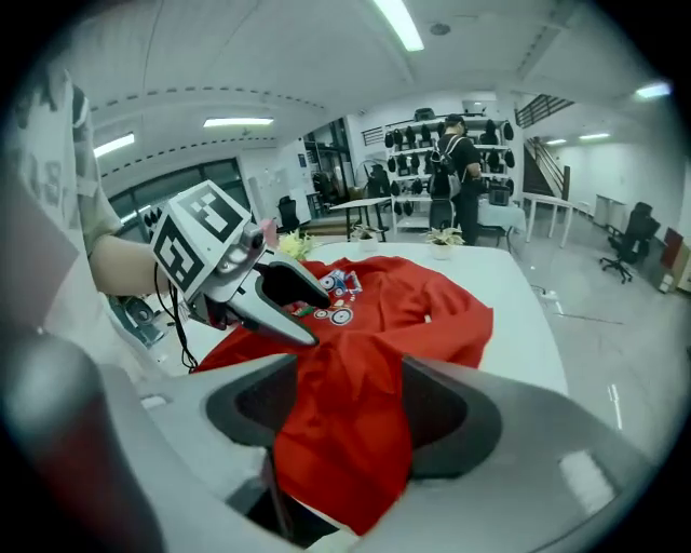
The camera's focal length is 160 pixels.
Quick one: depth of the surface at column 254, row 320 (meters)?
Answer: Somewhere near 0.14 m.
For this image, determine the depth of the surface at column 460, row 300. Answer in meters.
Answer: The camera is 0.24 m from the surface at column 460, row 300.
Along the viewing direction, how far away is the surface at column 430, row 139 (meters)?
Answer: Looks like 1.92 m.
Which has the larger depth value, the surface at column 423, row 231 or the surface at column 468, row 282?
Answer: Looks like the surface at column 423, row 231.
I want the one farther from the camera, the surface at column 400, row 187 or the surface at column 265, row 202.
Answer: The surface at column 265, row 202, it's more distant.
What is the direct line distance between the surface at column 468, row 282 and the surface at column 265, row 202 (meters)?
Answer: 4.34 m or so.
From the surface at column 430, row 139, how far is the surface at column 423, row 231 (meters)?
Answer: Best guess: 1.59 m.
